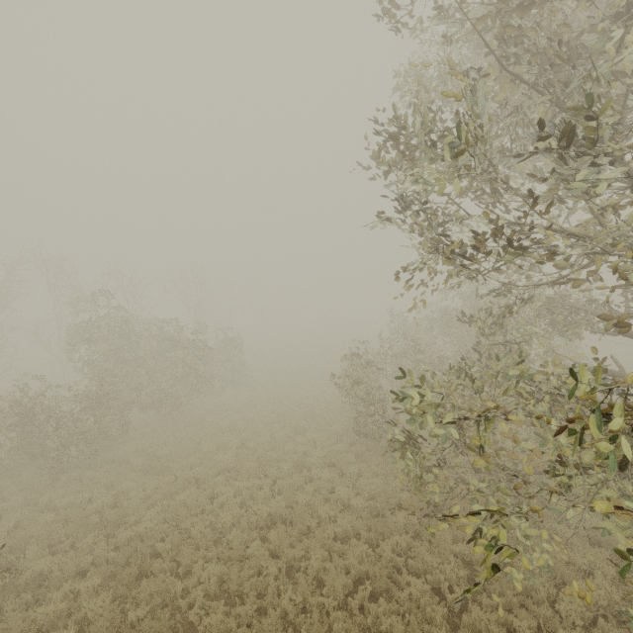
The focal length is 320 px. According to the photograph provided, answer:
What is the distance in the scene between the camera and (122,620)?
7.53 m

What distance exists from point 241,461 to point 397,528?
688 cm

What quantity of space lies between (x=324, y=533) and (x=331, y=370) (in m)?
17.9

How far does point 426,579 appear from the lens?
811 centimetres

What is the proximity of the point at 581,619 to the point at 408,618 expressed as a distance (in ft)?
12.5

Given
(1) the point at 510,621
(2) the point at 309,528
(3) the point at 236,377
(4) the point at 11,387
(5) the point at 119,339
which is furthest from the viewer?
(4) the point at 11,387

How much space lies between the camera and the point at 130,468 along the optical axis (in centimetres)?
1380

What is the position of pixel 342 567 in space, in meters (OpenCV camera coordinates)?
(0.69, 6.60, 8.34)

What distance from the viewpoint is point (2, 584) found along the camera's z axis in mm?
7383

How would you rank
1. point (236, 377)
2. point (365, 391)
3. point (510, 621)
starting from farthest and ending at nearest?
point (236, 377) → point (365, 391) → point (510, 621)

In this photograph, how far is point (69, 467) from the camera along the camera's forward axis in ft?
46.6

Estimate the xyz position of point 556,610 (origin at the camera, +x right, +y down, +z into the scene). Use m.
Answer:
(5.42, 6.65, 7.16)

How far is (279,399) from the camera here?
2117 cm

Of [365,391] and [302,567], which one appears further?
[365,391]

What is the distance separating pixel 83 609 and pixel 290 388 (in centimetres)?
1763

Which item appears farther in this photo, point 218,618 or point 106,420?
point 106,420

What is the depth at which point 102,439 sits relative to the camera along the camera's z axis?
1541cm

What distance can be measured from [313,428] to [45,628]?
11322mm

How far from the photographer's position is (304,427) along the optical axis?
17.3m

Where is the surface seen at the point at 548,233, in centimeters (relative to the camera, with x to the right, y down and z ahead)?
(266, -95, 363)

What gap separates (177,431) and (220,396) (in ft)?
18.6

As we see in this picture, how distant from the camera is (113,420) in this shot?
15469 mm

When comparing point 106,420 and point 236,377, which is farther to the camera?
point 236,377
